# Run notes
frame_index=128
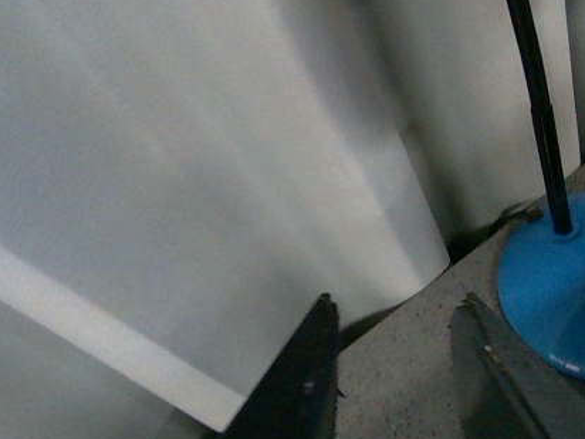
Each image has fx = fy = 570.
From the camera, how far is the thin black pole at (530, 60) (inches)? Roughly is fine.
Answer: 10
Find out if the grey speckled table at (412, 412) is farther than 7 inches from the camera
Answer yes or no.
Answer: Yes.
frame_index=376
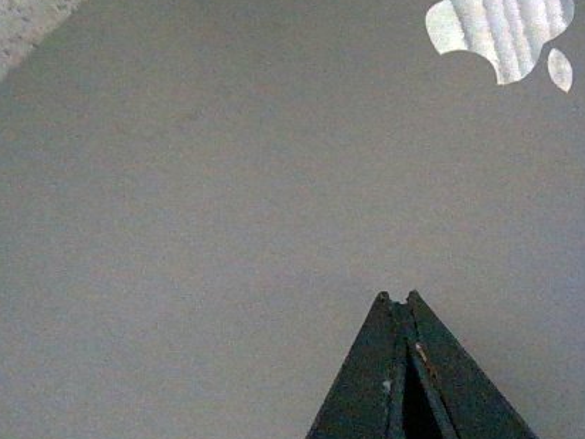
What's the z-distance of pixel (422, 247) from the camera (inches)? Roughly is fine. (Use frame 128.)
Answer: 16
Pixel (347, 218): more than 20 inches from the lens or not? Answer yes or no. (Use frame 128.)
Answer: No.
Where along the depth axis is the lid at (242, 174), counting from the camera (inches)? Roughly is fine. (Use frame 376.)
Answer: 5
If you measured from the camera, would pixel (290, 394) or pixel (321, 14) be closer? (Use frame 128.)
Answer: pixel (290, 394)
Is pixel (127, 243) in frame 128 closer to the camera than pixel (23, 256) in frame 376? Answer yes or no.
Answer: No.
